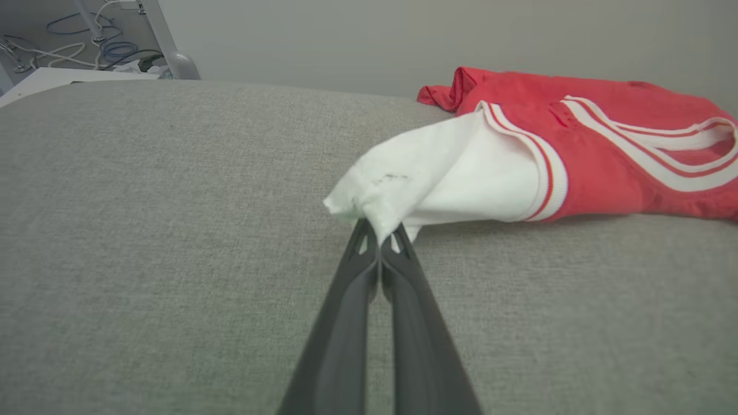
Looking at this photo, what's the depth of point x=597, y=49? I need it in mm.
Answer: Maybe 406 mm.
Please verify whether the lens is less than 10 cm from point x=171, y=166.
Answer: no
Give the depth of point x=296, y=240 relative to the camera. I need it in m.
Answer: Its depth is about 0.144 m.
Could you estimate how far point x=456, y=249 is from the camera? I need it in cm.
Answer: Roughly 15.0 cm from the viewpoint.
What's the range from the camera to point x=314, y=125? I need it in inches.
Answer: Looks like 8.2 in.
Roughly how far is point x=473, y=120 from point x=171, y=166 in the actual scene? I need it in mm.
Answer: The distance is about 179 mm.
